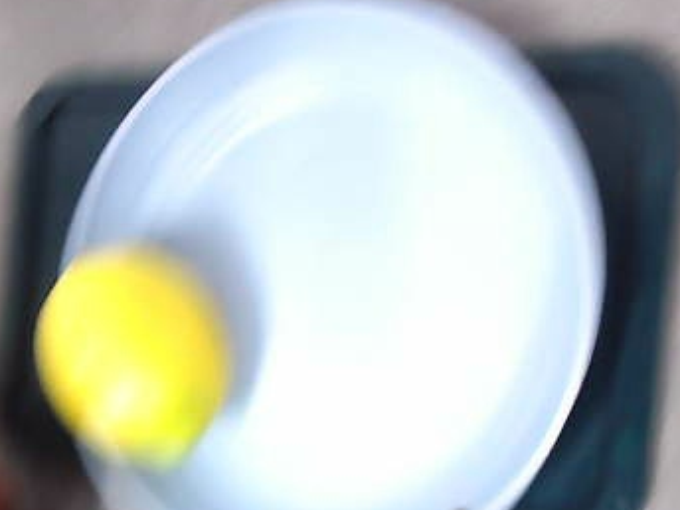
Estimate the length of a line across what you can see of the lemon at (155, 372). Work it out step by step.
Actual size ≈ 6.8 cm
Edges: (56, 287), (212, 421)
Size in pixels = √((212 − 56)² + (421 − 287)²) = 206 px
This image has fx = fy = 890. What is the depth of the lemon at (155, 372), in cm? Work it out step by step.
Depth = focal length × actual size / size in pixels = 890 × 6.8 / 206 = 29.4 cm
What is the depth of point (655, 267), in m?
0.267
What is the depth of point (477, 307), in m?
0.285
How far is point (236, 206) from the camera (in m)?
0.321
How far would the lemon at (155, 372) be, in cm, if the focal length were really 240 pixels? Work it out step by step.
Depth = focal length × actual size / size in pixels = 240 × 6.8 / 206 = 7.9 cm
